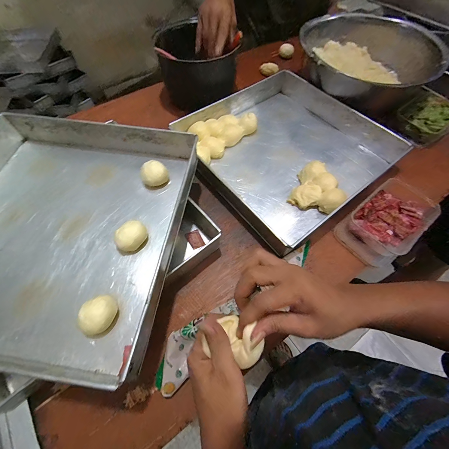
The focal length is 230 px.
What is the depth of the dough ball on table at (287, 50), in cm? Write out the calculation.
Edge pixels: (286, 42), (286, 59)
Actual size: about 5.6 cm
Apparent size = 59 - 42 = 17 px
Depth = focal length * actual size / apparent size = 230 * 5.6 / 17 = 75.8 cm
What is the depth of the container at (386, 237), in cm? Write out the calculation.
Edge pixels: (419, 190), (354, 255)
Actual size: about 18.8 cm
Apparent size = sqrt((419 - 354)^2 + (255 - 190)^2) = 92 px
Depth = focal length * actual size / apparent size = 230 * 18.8 / 92 = 47.0 cm
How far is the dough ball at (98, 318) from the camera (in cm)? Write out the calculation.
Edge pixels: (97, 296), (97, 335)
Actual size: about 5.5 cm
Apparent size = 335 - 296 = 39 px
Depth = focal length * actual size / apparent size = 230 * 5.5 / 39 = 32.4 cm
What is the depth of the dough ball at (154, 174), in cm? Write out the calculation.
Edge pixels: (140, 174), (169, 174)
Actual size: about 5.6 cm
Apparent size = 169 - 140 = 29 px
Depth = focal length * actual size / apparent size = 230 * 5.6 / 29 = 44.4 cm
